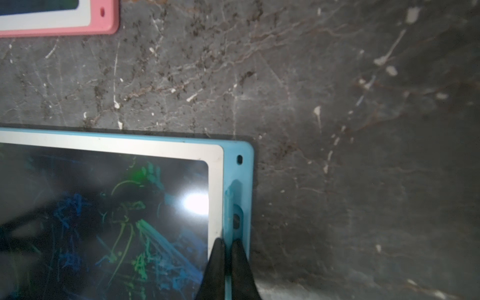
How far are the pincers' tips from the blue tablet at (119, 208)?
81 millimeters
